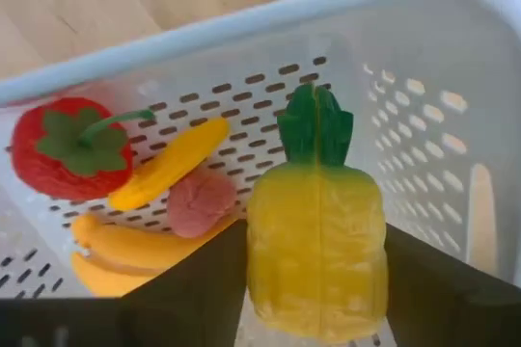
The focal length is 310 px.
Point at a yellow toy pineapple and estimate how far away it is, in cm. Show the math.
Pixel: (313, 240)
Endpoints: (248, 213), (383, 213)
Apparent span = 383 - 248 = 135 px
Real span ≈ 3.8 cm
Depth = focal length * real span / apparent span = 310 * 3.8 / 135 = 8.7 cm
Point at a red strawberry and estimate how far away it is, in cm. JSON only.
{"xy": [68, 149], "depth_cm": 10.9}
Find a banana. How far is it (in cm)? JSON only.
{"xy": [121, 255], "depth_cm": 14.3}
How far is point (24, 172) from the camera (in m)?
0.10
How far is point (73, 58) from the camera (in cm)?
12.4
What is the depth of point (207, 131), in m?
0.13
